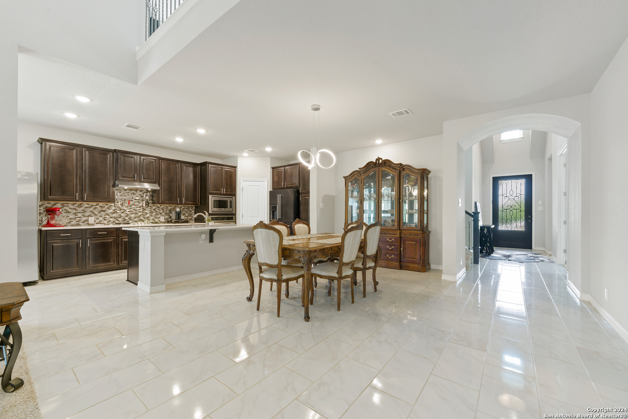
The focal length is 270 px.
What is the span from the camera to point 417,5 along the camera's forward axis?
191 centimetres

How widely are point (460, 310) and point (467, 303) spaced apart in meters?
0.31

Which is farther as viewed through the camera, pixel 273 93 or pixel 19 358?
pixel 273 93

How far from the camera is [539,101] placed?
351cm

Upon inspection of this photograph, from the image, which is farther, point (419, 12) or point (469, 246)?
point (469, 246)

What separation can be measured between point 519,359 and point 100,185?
21.6ft

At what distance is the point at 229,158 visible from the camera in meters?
7.39

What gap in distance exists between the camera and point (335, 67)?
8.96 feet

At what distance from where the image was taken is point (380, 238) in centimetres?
538

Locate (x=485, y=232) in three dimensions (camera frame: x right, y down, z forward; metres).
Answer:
(4.65, 0.61, 7.22)

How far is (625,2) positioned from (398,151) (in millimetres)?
3840

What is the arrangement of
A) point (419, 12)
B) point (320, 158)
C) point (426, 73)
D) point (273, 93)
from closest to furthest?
1. point (419, 12)
2. point (426, 73)
3. point (273, 93)
4. point (320, 158)

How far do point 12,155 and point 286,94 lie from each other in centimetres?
267

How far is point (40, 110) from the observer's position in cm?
396

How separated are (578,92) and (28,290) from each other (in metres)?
7.70

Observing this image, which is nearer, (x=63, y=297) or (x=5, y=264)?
(x=5, y=264)

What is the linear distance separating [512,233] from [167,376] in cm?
979

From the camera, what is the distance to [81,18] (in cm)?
274

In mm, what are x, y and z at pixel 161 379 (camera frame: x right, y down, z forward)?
(-992, 1107, 1741)

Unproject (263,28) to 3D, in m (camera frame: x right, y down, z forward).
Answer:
(-0.41, -1.47, 2.17)

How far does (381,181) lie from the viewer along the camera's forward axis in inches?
212

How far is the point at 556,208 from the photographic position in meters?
5.96

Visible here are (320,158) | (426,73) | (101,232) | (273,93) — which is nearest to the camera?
(426,73)
